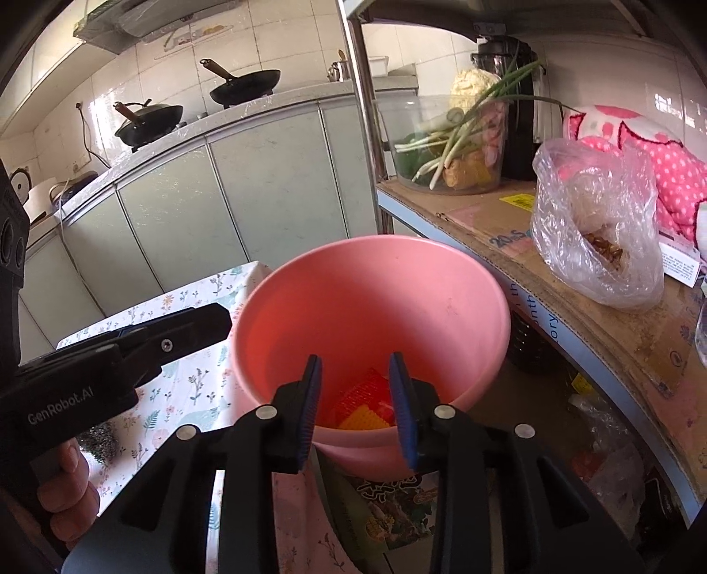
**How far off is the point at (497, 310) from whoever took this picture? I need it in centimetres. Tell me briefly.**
About 19 cm from the camera.

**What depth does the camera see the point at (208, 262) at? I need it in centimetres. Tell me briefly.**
Somewhere near 93 cm.

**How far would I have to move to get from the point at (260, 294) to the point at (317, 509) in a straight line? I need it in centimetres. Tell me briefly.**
Straight line: 22 cm.

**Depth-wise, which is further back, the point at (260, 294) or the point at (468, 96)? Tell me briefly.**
The point at (468, 96) is more distant.

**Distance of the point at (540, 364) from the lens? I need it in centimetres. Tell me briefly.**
About 46 cm.

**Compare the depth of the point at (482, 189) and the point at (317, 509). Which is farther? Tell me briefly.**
The point at (482, 189), it's more distant.

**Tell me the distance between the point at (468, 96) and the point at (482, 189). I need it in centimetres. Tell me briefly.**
My estimate is 15 cm.

